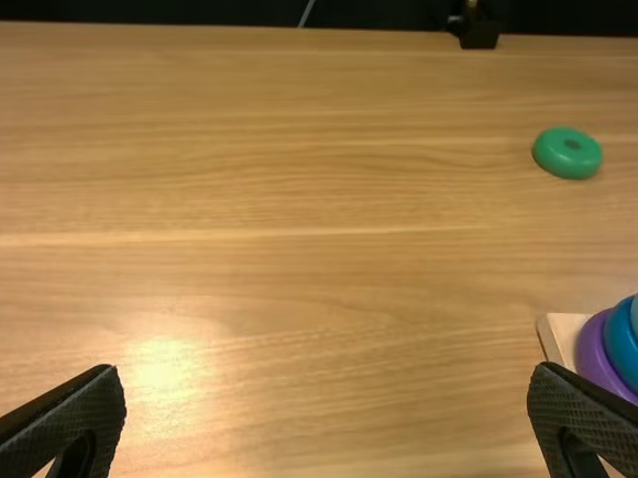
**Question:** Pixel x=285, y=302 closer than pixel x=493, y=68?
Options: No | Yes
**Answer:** Yes

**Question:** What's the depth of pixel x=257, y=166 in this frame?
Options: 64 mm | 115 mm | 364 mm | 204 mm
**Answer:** 364 mm

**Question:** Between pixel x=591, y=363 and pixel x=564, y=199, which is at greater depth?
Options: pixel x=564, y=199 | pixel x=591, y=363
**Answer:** pixel x=564, y=199

